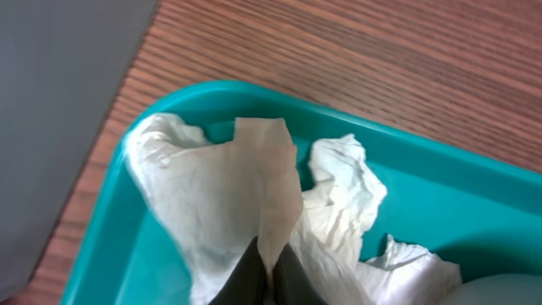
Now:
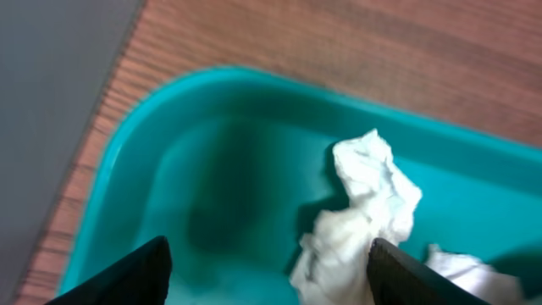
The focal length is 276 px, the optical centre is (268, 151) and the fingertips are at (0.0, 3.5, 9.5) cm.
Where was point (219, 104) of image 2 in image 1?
[219, 110]
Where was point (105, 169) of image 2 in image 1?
[116, 164]
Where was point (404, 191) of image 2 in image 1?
[372, 188]
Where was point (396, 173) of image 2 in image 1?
[367, 171]
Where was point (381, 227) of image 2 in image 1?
[350, 217]
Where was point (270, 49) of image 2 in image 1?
[264, 62]
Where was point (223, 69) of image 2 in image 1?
[223, 79]
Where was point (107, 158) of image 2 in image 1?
[117, 155]
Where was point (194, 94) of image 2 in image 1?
[196, 101]
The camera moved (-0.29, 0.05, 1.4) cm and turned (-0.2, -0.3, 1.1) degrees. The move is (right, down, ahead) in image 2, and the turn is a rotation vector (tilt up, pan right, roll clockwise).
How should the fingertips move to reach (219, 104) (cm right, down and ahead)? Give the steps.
Match in image 1: (219, 110)
Lens distortion: small
Corrected for the turn = (219, 110) rotated by (0.2, 0.3, -1.1) degrees = (220, 110)
Shift in y = 110 - 104 = 6 px, too small to triangulate
Depth: about 10.6 cm
Right of the camera = (x - centre x) * depth / focal length = (219 - 268) * 10.6 / 276 = -1.9 cm
Down from the camera = (y - centre y) * depth / focal length = (104 - 151) * 10.6 / 276 = -1.8 cm
From the fingertips = (right, down, depth) - fingertips = (-1.9, -1.8, 10.6) - (0.0, 3.5, 9.5) = (-1.9, -5.3, 1.1) cm
Is that point where the fingertips would close? no
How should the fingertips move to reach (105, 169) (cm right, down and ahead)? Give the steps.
Match in image 1: (116, 164)
Lens distortion: small
Corrected for the turn = (116, 164) rotated by (0.2, 0.3, -1.1) degrees = (118, 166)
Shift in x = 118 - 105 = 13 px
Pixels from centre = 118 - 268 = -150 px
Depth = (focal length * move right - pixels from centre * move ahead) / shift = (276 * (-0.29) - (-150) * 1.4) / 13 = (-80.04 - (-210)) / 13 = 129.96 / 13 = 10.0 cm
Right of the camera = (x - centre x) * depth / focal length = (105 - 268) * 10.0 / 276 = -5.9 cm
Down from the camera = (y - centre y) * depth / focal length = (169 - 151) * 10.0 / 276 = 0.7 cm
From the fingertips = (right, down, depth) - fingertips = (-5.9, 0.7, 10.0) - (0.0, 3.5, 9.5) = (-5.9, -2.8, 0.5) cm
Is that point where the fingertips would close? no
